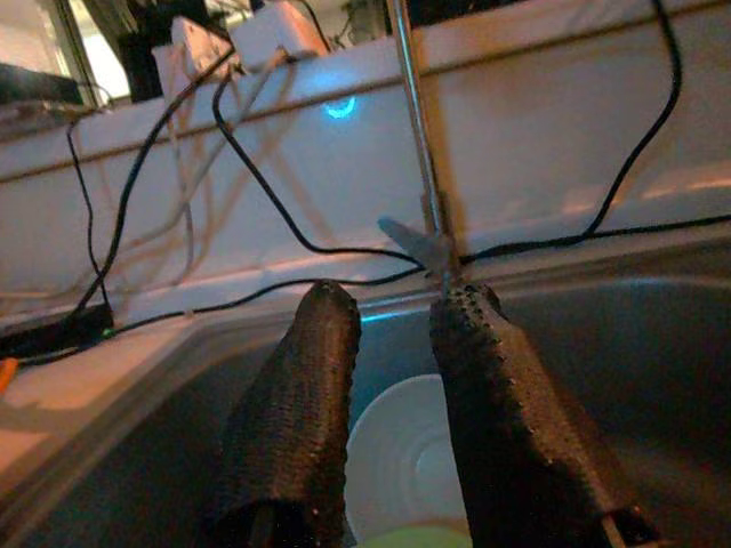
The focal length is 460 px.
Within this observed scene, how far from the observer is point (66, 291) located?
0.553 metres

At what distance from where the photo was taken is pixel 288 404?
64 millimetres

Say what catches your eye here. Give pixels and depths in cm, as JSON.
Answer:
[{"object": "blue light", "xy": [337, 111], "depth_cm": 46.4}, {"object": "faucet stem", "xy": [424, 147], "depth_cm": 41.1}]

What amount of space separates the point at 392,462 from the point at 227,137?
0.330 metres

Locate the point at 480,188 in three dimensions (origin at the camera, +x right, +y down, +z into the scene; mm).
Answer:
(120, -84, 474)

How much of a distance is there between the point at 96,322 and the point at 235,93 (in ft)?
1.042

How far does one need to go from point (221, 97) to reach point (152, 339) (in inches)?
10.42

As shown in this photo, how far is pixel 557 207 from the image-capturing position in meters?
0.473

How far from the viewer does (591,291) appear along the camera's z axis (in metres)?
0.396

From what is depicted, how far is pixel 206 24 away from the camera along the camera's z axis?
0.485 meters

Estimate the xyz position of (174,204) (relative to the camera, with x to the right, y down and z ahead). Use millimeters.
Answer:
(-219, -73, 515)

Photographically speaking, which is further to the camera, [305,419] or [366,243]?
[366,243]

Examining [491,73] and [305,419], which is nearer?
[305,419]

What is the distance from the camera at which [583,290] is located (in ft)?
1.305

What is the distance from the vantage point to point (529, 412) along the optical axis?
6.1cm

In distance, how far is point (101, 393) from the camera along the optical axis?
1.258 feet

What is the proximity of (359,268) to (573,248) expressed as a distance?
0.740 ft

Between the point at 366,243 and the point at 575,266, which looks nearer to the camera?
the point at 575,266
